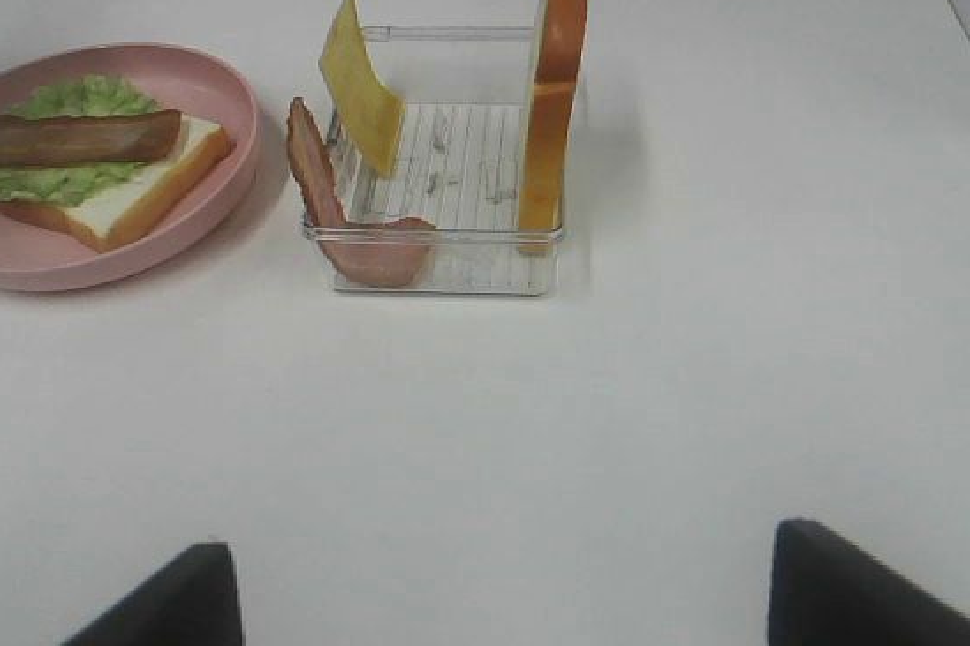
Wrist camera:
Horizontally, the bread slice at (121,214) is offset from the gripper to the left.
The along-axis distance from the fingertips to the bread slice at (121,214) works out to thirty-eight centimetres.
